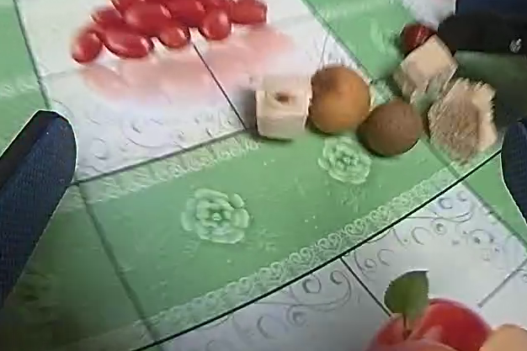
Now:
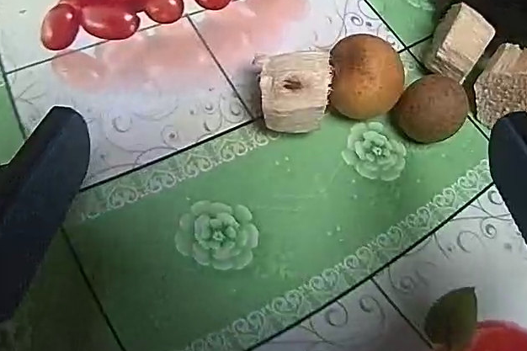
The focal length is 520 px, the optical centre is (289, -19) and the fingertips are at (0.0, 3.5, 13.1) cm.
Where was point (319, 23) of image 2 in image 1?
[302, 58]
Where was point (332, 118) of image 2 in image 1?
[310, 131]
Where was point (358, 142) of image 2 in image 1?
[331, 152]
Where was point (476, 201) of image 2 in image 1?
[428, 205]
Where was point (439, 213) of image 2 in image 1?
[396, 211]
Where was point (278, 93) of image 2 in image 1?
[270, 104]
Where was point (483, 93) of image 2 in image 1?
[436, 118]
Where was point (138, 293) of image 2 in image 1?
[149, 258]
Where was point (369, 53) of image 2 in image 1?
[343, 81]
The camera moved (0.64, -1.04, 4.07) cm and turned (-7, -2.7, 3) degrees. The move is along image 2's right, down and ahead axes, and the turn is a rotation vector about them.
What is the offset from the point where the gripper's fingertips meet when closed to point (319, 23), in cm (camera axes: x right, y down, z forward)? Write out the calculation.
Match in image 1: (302, 58)
Lens distortion: small
Without the rotation = (302, 58) rotated by (7, 2.7, -3) degrees = (329, -7)
Parallax in y = -7 - 23 = -30 px
Pixels from centre = -7 - (-19) = 12 px
Depth = (focal length * move down - pixels from centre * move ahead) / parallax = (520 * (-1.04) - 12 * 4.07) / (-30) = (-540.8 - 48.84) / (-30) = -589.64 / (-30) = 19.7 cm
Right of the camera = (x - centre x) * depth / focal length = (319 - 289) * 19.7 / 520 = 1.1 cm
Down from the camera = (y - centre y) * depth / focal length = (23 - (-19)) * 19.7 / 520 = 1.6 cm
From the fingertips = (right, down, depth) - fingertips = (1.1, 1.6, 19.7) - (0.0, 3.5, 13.1) = (1.1, -1.9, 6.6) cm
Would the fingertips close on that exact spot? no
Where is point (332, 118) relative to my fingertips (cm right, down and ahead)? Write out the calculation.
Match in image 1: (310, 131)
Lens distortion: small
Without the rotation = (310, 131) rotated by (7, 2.7, -3) degrees = (340, 63)
Parallax in y = 63 - 118 = -55 px
Pixels from centre = 63 - (-19) = 82 px
Depth = (focal length * move down - pixels from centre * move ahead) / parallax = (520 * (-1.04) - 82 * 4.07) / (-55) = (-540.8 - 333.74) / (-55) = -874.54 / (-55) = 15.9 cm
Right of the camera = (x - centre x) * depth / focal length = (332 - 289) * 15.9 / 520 = 1.3 cm
Down from the camera = (y - centre y) * depth / focal length = (118 - (-19)) * 15.9 / 520 = 4.2 cm
From the fingertips = (right, down, depth) - fingertips = (1.3, 4.2, 15.9) - (0.0, 3.5, 13.1) = (1.3, 0.7, 2.8) cm
Would the fingertips close on that exact spot? no
